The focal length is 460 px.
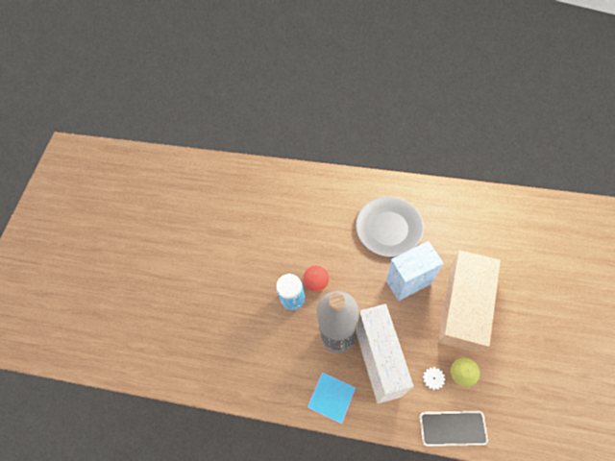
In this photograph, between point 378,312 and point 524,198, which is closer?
point 378,312

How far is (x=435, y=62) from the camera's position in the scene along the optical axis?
2.608 metres

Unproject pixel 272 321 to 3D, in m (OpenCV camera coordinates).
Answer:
(-0.091, 0.236, 1.188)

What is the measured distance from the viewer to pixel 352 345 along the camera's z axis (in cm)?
113.0

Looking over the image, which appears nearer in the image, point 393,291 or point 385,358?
point 385,358

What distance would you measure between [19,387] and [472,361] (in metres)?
1.907

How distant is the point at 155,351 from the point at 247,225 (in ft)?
1.365

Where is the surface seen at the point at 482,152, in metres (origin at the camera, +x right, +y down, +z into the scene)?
(0.895, -0.400, 2.331)

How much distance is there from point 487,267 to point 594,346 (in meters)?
0.319

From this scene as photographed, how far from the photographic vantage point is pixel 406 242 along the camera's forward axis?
1247 mm

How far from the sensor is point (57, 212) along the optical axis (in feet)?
4.511

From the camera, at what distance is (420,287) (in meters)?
1.176

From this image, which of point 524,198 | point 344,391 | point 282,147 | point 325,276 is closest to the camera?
point 344,391

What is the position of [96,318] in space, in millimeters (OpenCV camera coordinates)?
(-565, 236, 1224)

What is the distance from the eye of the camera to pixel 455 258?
3.820ft

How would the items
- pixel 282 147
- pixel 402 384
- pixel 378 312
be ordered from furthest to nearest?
pixel 282 147 → pixel 378 312 → pixel 402 384

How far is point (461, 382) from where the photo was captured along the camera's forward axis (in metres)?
1.053

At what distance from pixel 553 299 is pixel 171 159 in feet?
3.789

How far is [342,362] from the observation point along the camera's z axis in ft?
3.713

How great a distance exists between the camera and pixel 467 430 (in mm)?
1040

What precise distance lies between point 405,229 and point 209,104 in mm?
1712

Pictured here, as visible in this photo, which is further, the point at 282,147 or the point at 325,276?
the point at 282,147

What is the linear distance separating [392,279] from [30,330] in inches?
38.16
